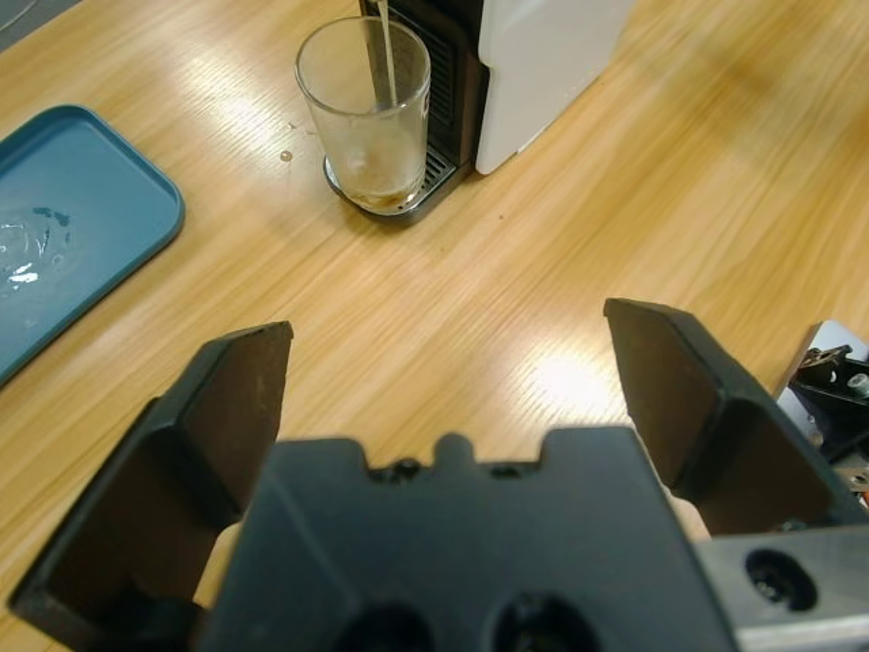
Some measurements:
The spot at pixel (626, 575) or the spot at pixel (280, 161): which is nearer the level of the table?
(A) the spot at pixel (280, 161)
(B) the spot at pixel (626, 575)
A
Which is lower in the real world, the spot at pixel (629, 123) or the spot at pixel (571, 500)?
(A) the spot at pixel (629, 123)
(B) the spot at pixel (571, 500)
A
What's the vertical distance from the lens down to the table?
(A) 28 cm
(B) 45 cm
A
